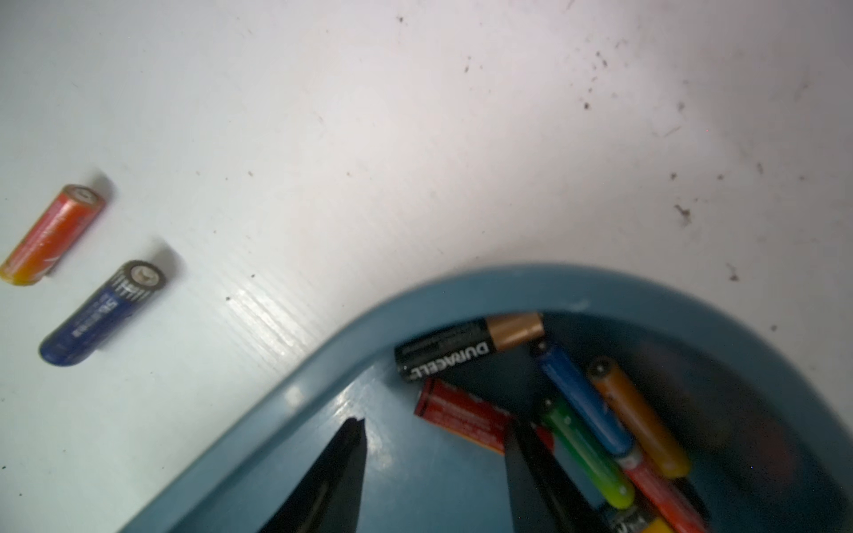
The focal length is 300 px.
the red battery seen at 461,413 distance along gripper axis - 0.9 centimetres
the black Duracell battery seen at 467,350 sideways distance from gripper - right by 1.3 centimetres
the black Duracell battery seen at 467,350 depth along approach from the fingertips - 1.3 centimetres
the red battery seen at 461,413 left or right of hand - right
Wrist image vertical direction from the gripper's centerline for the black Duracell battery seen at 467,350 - up
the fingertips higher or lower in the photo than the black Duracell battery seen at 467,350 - lower
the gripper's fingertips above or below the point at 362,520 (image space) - above
